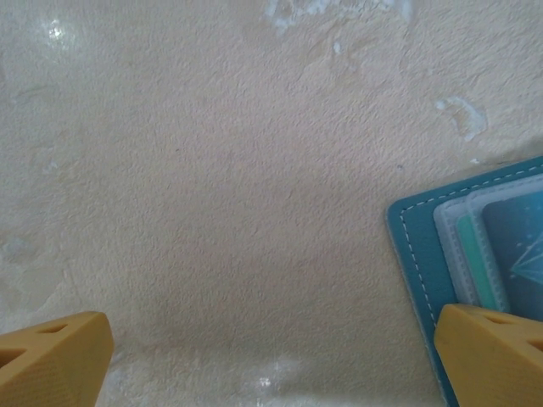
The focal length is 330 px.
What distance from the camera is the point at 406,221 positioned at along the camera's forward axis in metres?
0.093

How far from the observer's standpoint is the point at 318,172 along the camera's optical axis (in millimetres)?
97

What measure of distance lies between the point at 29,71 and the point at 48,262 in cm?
6.2

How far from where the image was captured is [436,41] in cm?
9.2

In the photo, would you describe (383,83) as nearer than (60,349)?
No

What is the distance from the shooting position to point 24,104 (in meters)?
0.105

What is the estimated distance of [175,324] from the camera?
0.339ft

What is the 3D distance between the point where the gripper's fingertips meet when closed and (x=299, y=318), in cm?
1.0

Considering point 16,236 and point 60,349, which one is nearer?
point 60,349

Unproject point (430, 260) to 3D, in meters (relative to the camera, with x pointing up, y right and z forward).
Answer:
(-0.017, 0.045, 0.092)

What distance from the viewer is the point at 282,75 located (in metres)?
0.097

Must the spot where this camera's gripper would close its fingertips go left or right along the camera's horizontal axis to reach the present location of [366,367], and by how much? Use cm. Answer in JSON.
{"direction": "right", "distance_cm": 2.8}

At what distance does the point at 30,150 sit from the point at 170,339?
0.076 m

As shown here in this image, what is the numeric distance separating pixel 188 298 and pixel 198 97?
0.062 meters

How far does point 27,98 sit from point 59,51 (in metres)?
0.019

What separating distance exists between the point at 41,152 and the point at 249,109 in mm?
68

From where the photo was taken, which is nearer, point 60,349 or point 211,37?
point 60,349

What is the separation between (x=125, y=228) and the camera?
0.340 feet

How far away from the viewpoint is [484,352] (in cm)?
7.5

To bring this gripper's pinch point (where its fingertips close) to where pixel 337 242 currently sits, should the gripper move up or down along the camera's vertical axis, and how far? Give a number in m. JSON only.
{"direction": "up", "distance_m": 0.022}

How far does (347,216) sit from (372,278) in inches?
0.78

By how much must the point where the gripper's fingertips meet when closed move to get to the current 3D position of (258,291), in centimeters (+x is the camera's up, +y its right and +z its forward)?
(0.7, -0.4, 0.7)

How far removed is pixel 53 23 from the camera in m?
0.103

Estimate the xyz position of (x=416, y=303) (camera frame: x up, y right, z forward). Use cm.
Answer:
(-2.9, 4.2, 9.4)

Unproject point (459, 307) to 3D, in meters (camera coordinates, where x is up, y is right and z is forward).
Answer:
(-0.028, 0.051, 0.087)
